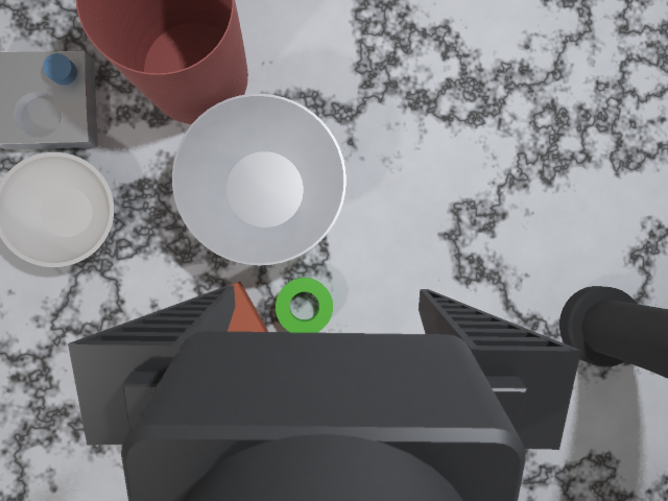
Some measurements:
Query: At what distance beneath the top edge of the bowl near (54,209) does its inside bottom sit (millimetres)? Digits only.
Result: 24
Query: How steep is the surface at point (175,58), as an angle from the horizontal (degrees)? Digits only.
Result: 0
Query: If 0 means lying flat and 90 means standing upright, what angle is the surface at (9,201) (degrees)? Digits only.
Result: 47
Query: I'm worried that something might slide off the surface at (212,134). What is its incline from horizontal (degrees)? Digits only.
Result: 58
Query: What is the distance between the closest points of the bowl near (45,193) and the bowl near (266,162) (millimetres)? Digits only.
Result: 79
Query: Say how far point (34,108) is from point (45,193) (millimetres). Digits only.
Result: 89
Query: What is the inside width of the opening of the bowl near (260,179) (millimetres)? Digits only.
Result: 159
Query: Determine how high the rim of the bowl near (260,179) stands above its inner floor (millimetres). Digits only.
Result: 62
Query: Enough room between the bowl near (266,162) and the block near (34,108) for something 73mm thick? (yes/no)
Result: yes
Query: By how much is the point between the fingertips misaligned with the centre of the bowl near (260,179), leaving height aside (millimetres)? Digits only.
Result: 103
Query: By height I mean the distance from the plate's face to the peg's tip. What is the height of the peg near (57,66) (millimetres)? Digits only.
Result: 12
